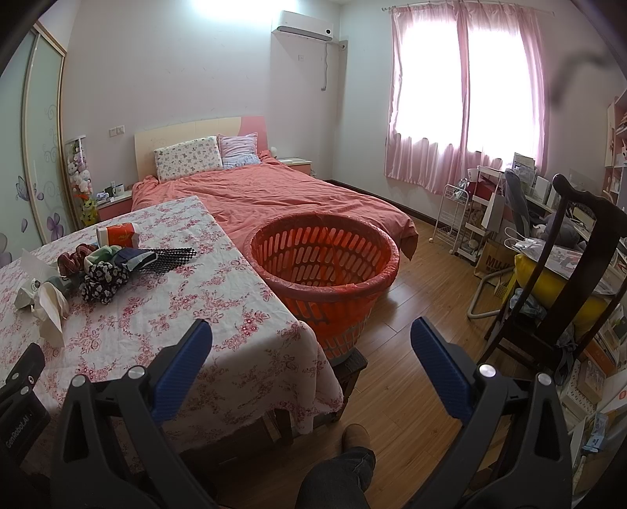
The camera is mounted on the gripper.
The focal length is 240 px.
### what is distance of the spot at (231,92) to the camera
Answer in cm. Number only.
212.0

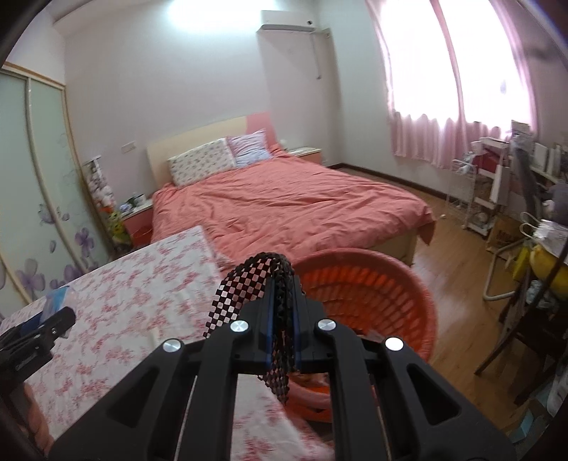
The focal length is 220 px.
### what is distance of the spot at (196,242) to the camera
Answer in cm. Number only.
49.7

